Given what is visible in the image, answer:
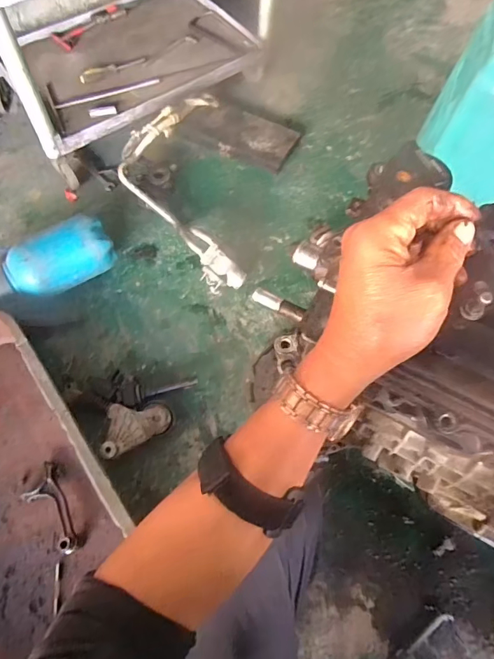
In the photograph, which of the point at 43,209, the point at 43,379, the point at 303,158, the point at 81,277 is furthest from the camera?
the point at 303,158

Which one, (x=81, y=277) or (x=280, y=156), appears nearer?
(x=81, y=277)

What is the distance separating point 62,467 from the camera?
0.808 metres

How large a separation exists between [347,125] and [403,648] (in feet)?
4.018

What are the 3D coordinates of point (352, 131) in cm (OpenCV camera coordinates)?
(30.1, -56.4, 122.8)

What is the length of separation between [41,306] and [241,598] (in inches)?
29.09

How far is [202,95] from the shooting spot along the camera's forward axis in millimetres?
1166

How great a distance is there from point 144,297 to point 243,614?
0.719 m

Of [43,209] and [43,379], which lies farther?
[43,209]

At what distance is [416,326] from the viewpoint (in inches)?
9.86

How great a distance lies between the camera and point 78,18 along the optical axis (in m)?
1.249

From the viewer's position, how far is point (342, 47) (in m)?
1.347

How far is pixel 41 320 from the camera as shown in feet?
2.957

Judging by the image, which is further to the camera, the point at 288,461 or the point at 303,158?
the point at 303,158

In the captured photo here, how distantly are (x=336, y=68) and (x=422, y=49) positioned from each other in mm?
286

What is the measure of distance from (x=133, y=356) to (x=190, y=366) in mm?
122

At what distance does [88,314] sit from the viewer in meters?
0.951

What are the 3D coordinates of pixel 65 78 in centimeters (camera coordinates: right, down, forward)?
(-49.6, -68.7, 116.6)

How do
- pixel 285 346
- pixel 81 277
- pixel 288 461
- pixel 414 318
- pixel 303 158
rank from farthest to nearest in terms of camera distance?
pixel 303 158
pixel 81 277
pixel 285 346
pixel 288 461
pixel 414 318

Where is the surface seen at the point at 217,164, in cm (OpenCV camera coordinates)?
(-7.9, -43.8, 114.2)

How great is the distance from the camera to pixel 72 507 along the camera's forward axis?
0.771 metres

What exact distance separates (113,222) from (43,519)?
66.3 cm

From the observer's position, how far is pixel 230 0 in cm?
152.6
